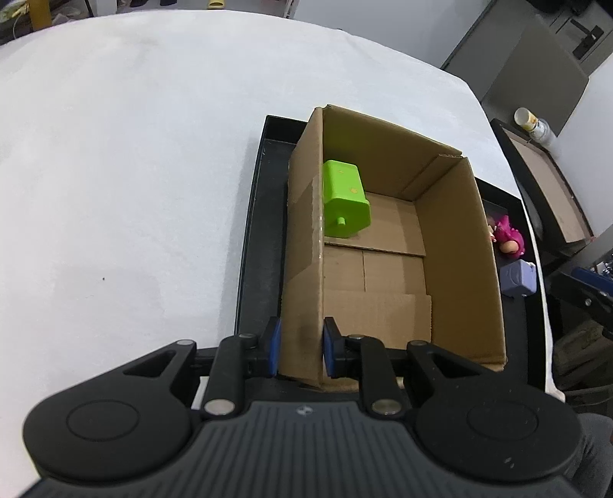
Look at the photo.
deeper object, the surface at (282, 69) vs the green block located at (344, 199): surface at (282, 69)
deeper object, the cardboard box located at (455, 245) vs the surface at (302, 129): surface at (302, 129)
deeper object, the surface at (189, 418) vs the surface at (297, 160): surface at (297, 160)
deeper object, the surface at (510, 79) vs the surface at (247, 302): surface at (510, 79)
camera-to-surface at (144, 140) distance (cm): 26.4
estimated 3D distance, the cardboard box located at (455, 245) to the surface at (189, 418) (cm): 25.1
